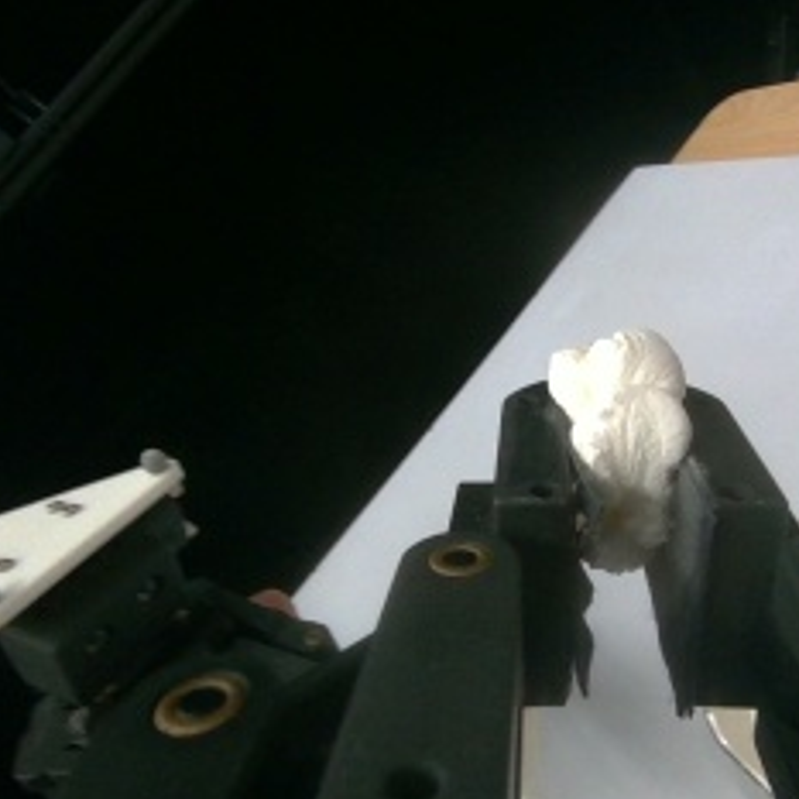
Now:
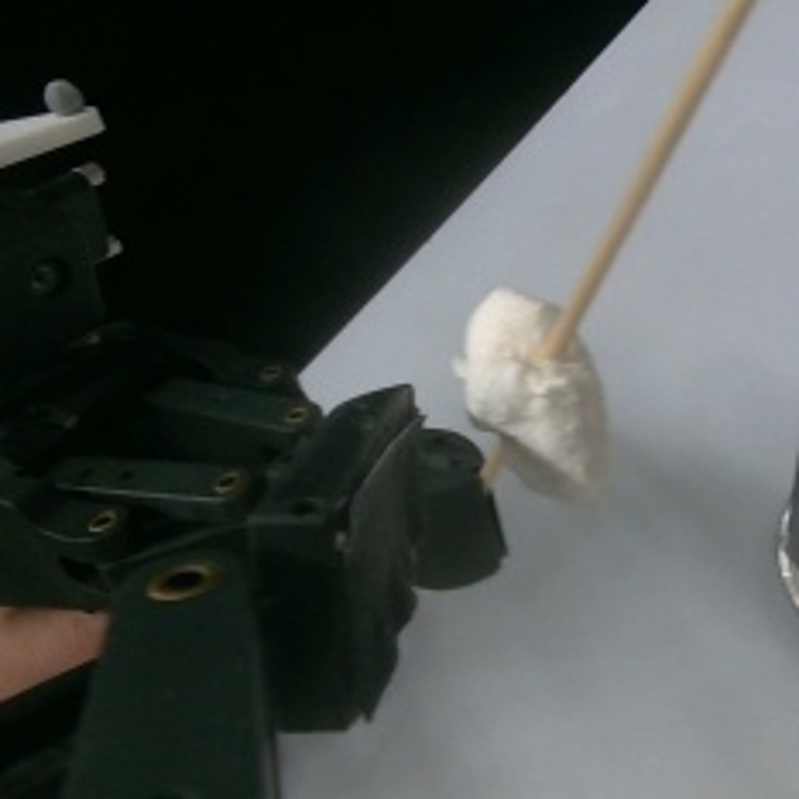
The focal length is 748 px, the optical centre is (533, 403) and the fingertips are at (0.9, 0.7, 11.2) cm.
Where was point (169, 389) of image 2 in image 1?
[239, 648]
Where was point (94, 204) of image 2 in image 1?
[176, 512]
